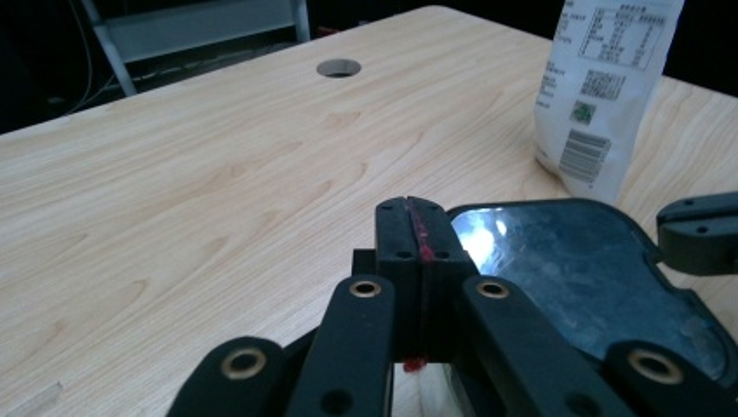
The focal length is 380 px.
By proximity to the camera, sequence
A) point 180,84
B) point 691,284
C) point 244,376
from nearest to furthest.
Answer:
point 244,376 → point 691,284 → point 180,84

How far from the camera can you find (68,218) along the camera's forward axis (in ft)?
0.835

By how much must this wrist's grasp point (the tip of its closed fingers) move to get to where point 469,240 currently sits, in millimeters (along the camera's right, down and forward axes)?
(20, 2, 1)

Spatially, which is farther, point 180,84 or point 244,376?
point 180,84

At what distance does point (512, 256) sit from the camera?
0.102 meters

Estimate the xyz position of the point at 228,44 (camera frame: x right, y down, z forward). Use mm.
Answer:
(-577, -677, 1542)

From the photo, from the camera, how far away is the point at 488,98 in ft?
1.216

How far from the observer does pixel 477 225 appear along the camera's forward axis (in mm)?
119

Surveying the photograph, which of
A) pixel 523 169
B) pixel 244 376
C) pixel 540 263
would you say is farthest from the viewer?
pixel 523 169

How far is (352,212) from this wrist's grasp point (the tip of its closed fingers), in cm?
14.6

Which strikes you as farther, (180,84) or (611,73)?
(180,84)

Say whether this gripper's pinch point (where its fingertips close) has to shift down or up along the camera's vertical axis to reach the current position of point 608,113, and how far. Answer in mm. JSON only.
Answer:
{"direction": "up", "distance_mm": 66}

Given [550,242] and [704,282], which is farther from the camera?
[704,282]

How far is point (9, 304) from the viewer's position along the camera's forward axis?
20.7 centimetres

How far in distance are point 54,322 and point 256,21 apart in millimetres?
1577

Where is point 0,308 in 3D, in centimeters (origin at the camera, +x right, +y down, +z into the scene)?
(-20.2, 5.4, 20.6)

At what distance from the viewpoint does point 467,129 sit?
0.331 metres

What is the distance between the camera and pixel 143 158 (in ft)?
0.987

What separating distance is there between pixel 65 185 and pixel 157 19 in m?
1.345

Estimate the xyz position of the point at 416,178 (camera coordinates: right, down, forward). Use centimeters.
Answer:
(3.5, -2.3, 28.3)

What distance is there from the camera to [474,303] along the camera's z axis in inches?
2.64

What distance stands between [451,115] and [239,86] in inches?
8.55

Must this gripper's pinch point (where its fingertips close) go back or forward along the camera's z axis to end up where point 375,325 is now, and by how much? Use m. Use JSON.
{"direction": "back", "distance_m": 0.052}

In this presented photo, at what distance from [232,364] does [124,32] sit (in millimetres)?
1616

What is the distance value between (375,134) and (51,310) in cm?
24.6

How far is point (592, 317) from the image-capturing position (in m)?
0.087

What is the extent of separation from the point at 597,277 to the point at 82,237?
11.18 inches
